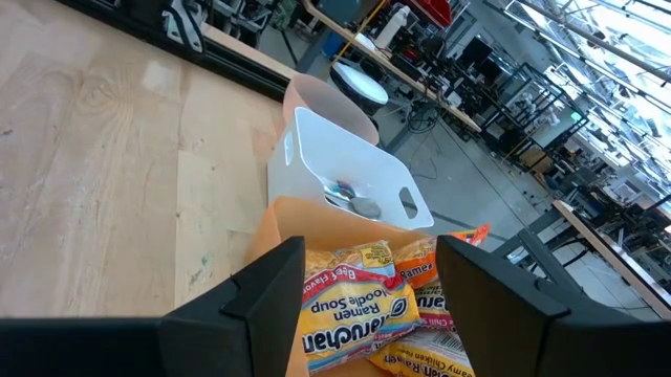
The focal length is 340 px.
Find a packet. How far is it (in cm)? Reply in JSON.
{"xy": [360, 312], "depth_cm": 26.5}
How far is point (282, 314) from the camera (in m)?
0.079
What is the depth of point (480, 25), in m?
4.852
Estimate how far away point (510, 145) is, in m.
4.955
